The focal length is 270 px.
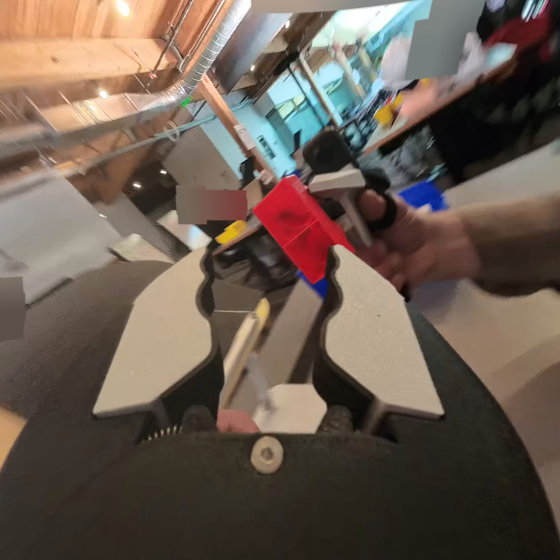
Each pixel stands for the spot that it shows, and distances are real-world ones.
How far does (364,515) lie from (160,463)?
3.5 centimetres

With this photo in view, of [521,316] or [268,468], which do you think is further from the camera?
[521,316]

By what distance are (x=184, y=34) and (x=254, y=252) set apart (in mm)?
3544

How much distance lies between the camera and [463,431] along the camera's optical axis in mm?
59

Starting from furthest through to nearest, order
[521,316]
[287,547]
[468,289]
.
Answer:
[468,289] > [521,316] > [287,547]

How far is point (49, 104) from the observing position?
3.029 meters

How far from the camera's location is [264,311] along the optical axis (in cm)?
43.0

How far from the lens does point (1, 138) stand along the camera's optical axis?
2310mm

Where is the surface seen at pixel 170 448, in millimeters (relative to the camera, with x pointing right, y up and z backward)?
(-21, -31, -50)

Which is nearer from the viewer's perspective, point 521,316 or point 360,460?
point 360,460

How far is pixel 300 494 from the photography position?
4.6 cm

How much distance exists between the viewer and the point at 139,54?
3343 millimetres

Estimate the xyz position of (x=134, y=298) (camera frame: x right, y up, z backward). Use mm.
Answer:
(-233, -27, -415)

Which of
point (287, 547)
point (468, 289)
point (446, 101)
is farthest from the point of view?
point (446, 101)

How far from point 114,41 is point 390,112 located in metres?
3.561

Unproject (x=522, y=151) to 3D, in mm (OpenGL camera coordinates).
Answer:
(1791, 966, -2030)

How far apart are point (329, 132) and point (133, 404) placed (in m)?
0.305

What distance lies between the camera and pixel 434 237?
275 mm

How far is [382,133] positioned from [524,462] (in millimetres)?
2069

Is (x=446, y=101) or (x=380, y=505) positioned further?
(x=446, y=101)

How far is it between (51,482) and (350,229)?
9.15 inches

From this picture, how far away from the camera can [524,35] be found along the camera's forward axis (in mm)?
1657

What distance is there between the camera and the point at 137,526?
42 mm
